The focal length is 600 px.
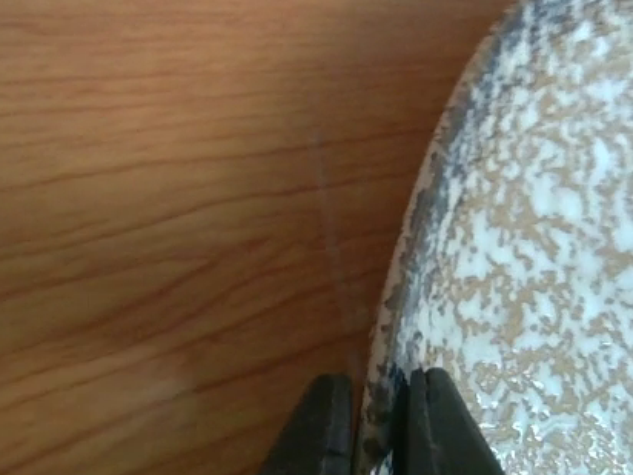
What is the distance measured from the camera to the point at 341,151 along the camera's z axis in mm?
116

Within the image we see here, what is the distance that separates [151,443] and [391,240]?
56 mm

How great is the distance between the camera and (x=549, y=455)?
0.405 feet

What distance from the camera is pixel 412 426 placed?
2.96 inches

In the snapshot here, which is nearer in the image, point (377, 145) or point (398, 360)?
point (398, 360)

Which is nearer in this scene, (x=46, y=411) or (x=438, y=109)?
(x=46, y=411)

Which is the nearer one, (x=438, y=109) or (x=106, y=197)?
(x=106, y=197)

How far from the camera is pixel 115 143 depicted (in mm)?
96

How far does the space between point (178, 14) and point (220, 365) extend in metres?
0.059

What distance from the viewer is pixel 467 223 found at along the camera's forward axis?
0.117m

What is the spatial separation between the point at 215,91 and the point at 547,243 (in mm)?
77

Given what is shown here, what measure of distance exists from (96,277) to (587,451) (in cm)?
10.6

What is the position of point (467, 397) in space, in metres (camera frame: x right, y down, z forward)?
(0.029, 0.030, 0.114)

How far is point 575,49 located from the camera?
13.4cm

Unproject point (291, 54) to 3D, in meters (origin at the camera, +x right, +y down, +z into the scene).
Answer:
(-0.005, -0.034, 0.111)

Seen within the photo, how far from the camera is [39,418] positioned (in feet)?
0.295

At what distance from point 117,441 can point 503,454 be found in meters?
0.071

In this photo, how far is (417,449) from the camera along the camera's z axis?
6.9cm

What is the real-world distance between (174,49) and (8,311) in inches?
1.86

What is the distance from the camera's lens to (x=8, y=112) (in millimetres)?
88

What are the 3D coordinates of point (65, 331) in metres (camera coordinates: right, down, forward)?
(-0.036, 0.013, 0.092)
